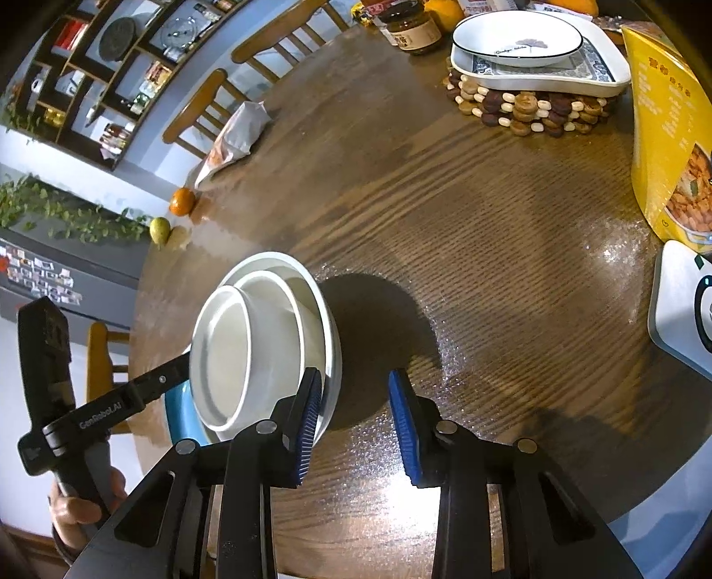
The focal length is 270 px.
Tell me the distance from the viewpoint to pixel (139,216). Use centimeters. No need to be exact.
Around 118 cm
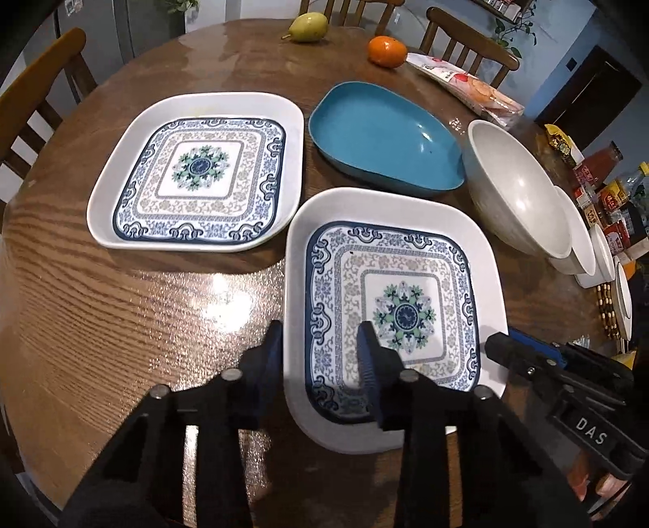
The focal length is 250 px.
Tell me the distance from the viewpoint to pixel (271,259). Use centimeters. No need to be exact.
Around 14 cm
